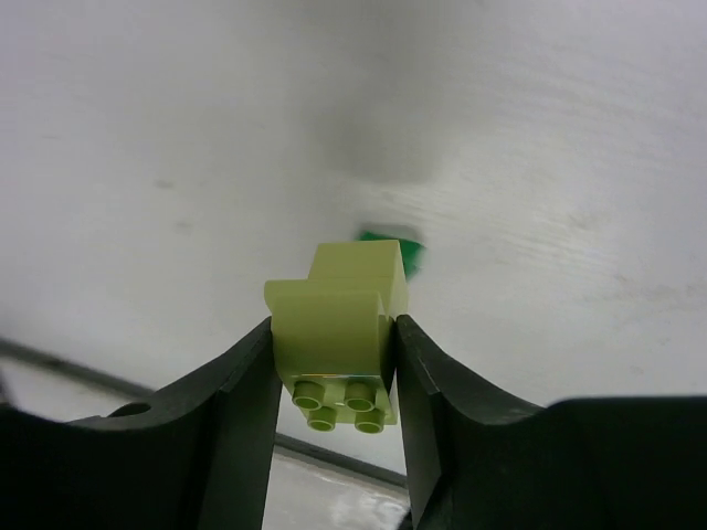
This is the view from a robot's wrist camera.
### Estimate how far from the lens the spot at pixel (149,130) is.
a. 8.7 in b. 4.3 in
a. 8.7 in

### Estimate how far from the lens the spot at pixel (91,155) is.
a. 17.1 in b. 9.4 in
b. 9.4 in

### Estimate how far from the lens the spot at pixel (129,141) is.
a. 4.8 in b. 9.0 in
b. 9.0 in

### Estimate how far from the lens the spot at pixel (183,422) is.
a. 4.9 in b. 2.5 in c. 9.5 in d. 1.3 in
b. 2.5 in

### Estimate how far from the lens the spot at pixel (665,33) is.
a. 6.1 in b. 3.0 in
a. 6.1 in

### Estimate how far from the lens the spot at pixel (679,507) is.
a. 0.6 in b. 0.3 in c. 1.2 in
c. 1.2 in

